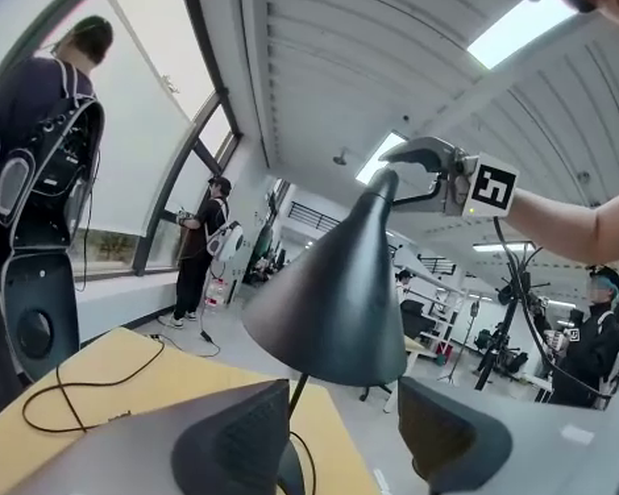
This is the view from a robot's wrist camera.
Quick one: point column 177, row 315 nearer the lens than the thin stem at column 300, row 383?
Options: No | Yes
No
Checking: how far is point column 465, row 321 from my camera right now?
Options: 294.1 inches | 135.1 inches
135.1 inches
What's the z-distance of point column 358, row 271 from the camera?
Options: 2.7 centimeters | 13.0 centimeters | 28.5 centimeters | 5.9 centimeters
13.0 centimeters
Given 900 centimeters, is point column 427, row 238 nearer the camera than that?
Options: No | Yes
Yes
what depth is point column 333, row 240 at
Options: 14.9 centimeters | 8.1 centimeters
14.9 centimeters
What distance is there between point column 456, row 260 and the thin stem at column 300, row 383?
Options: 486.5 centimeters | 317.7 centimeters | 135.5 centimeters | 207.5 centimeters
486.5 centimeters
